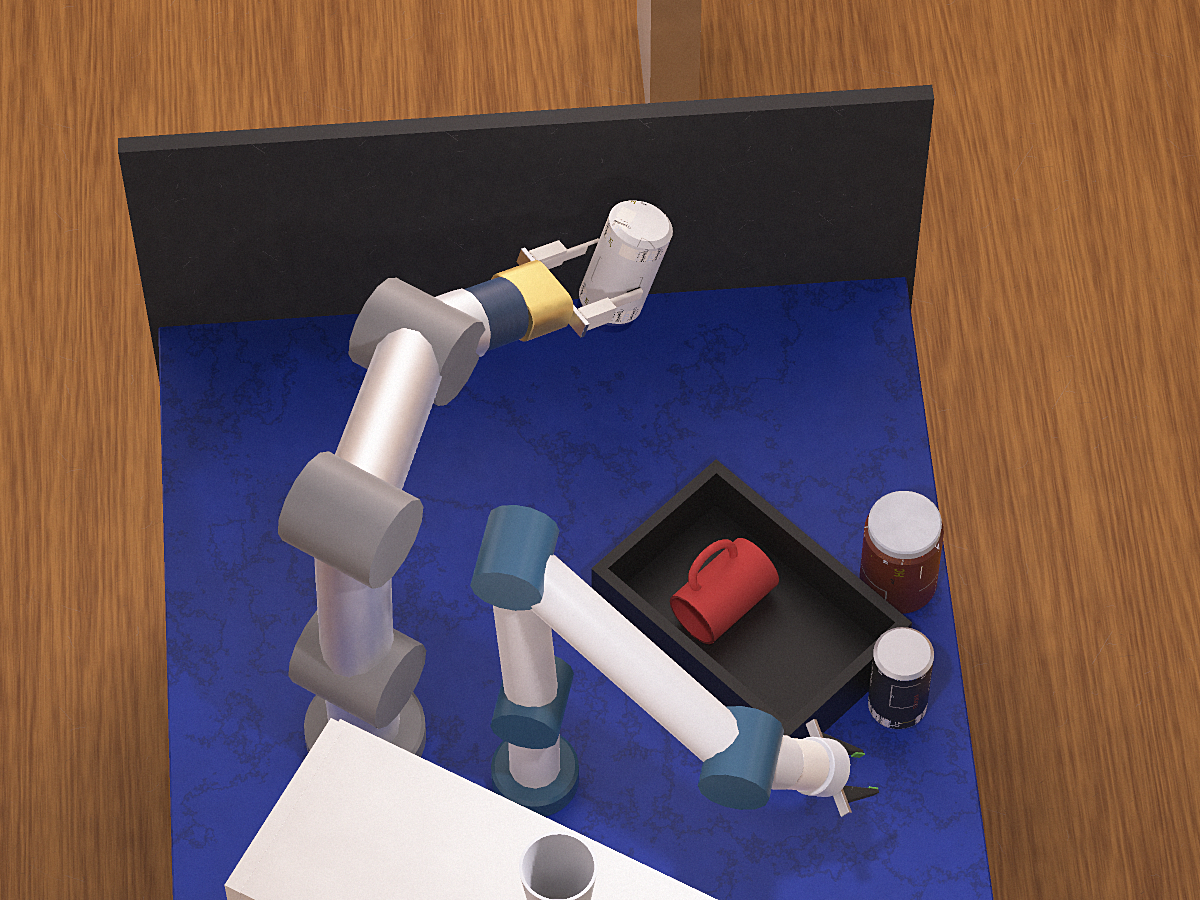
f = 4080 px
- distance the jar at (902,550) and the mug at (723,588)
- ~0.2 m
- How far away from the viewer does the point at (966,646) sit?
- ~5.4 m
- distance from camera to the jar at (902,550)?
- ~4.5 m
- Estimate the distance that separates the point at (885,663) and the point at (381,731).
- ~0.6 m
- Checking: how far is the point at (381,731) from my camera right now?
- ~4.4 m
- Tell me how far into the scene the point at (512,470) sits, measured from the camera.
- ~4.7 m
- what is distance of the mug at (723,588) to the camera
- ~4.5 m
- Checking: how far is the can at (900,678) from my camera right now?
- ~4.4 m
